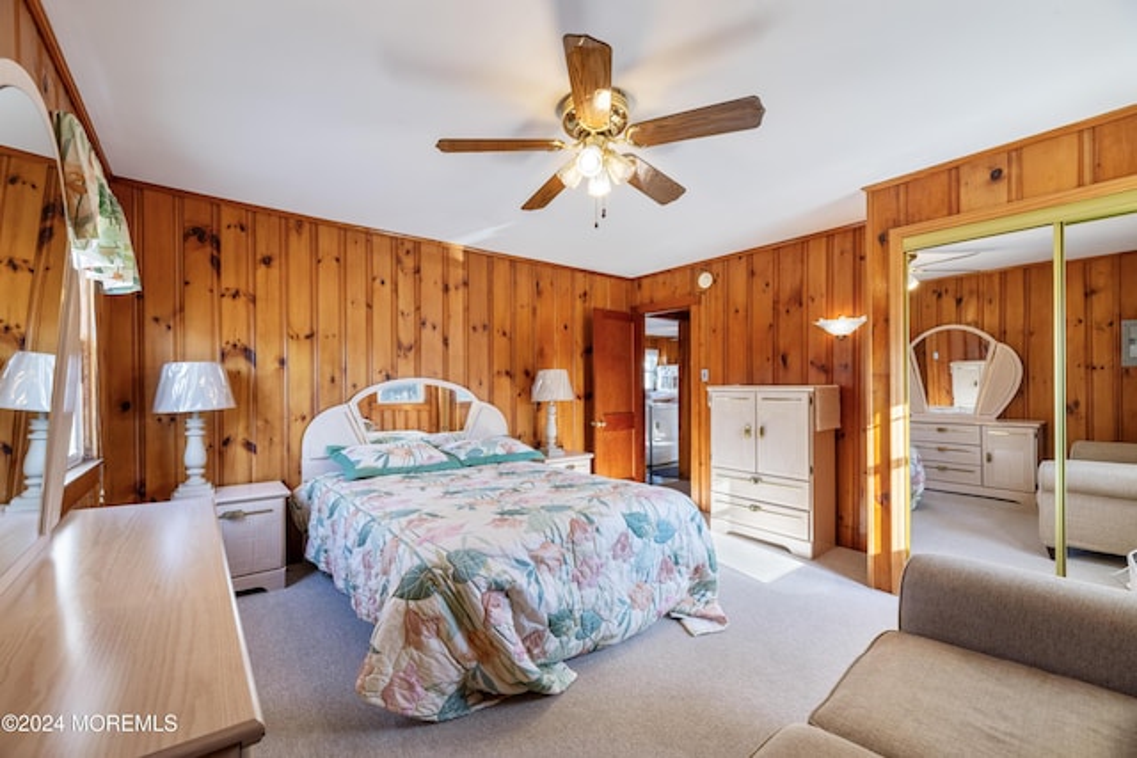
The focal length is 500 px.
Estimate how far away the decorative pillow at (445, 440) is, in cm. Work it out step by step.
Edge pixels: (424, 439), (466, 435)
Actual size ≈ 32.5 cm
Apparent size = √((466 - 424)² + (439 - 435)²) = 42 px
Distance from the camera = focal length × actual size / apparent size = 500 × 32.5 / 42 = 386.9 cm
